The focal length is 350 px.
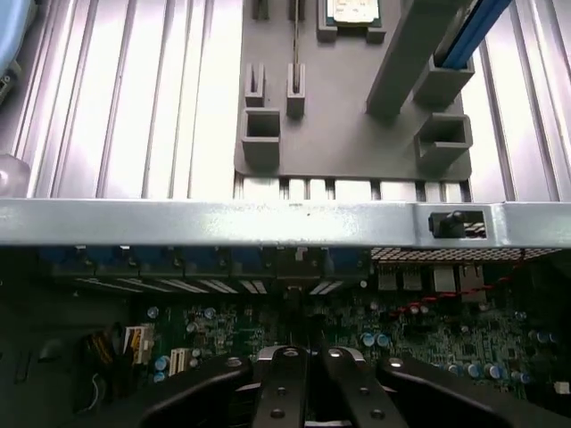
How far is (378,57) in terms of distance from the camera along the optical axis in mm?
341

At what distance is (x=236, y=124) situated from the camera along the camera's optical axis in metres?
0.324

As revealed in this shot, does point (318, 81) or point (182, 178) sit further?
point (318, 81)

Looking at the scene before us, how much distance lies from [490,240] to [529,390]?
19.3cm

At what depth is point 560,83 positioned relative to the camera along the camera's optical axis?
0.340 m

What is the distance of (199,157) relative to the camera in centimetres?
31.4

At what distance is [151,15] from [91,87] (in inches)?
4.01

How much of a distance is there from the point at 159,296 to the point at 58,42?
286 millimetres

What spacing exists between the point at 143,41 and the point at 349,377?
0.375 m

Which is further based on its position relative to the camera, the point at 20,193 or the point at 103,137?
the point at 103,137

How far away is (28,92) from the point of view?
33.1 centimetres

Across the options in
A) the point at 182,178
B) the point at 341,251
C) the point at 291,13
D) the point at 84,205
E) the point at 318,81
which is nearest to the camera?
the point at 84,205

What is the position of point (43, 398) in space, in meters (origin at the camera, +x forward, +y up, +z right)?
(0.164, -0.085, -0.114)

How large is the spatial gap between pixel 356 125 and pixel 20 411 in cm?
29.9

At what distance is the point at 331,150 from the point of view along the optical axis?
0.313 meters

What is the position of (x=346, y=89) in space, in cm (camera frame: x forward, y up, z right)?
(33.1, 12.2, 5.9)

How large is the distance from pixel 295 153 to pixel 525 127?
21.8 cm

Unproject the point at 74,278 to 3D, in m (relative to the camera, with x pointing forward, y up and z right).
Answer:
(0.164, -0.028, -0.099)

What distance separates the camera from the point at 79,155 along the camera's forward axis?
313 mm

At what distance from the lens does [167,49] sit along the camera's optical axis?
0.349 metres

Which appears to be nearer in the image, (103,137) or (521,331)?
(521,331)

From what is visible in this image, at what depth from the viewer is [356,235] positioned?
120 millimetres

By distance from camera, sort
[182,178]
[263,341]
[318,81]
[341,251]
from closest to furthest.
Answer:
[341,251], [263,341], [182,178], [318,81]
